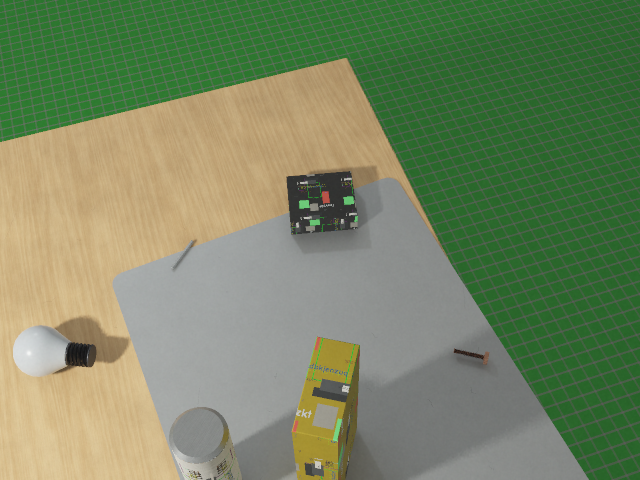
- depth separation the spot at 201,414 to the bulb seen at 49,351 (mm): 139
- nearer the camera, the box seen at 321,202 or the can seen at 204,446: can
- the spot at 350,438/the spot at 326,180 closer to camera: spot at 350,438
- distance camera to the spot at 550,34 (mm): 2502
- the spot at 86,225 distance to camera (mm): 1048
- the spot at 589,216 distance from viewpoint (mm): 2113
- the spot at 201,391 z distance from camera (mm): 913
